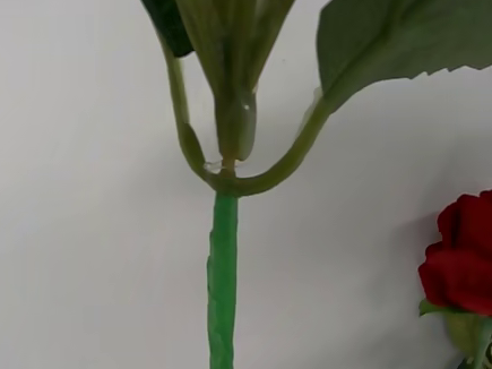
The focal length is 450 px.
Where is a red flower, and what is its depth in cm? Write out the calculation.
Position in the image: (463, 266)
Edges: (455, 203), (455, 307)
Span in the image = 307 − 203 = 104 px
Actual span ≈ 5.7 cm
Depth = focal length × actual span / span in the image = 450 × 5.7 / 104 = 24.7 cm
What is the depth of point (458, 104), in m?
0.26
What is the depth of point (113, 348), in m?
0.27
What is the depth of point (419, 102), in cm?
25.7
